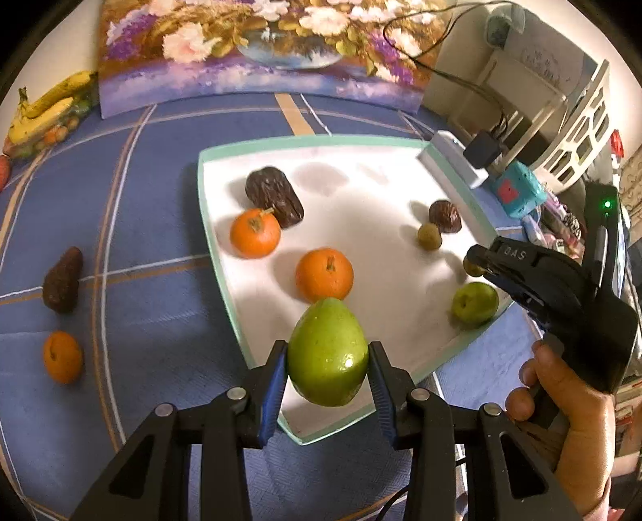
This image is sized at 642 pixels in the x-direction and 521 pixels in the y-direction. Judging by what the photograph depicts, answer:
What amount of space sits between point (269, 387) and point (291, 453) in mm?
87

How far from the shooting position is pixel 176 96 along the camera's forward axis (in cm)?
27.3

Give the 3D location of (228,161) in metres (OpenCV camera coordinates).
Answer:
(-0.084, -0.093, 0.205)

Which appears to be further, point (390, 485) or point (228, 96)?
point (228, 96)

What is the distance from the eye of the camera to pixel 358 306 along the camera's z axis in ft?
0.600

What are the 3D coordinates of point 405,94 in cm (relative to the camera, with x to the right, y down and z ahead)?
(16.5, -33.6, 39.6)

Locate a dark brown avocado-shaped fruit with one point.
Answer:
(62, 279)

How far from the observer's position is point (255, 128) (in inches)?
10.26

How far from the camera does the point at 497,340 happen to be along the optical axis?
0.207m

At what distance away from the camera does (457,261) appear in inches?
9.40

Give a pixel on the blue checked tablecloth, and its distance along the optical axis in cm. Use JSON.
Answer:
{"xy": [151, 304], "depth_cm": 14.4}

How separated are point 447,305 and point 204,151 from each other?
0.259 m

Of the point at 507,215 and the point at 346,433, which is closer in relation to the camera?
the point at 346,433

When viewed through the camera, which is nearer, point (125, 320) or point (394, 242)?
point (125, 320)

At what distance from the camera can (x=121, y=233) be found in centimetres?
16.0

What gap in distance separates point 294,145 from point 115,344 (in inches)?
9.14

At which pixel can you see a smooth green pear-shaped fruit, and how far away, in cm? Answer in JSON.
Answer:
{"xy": [328, 353], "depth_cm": 9.8}

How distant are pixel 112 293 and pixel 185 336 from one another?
0.073 metres

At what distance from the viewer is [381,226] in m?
0.229

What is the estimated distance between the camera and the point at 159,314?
142mm

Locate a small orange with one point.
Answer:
[62,356]
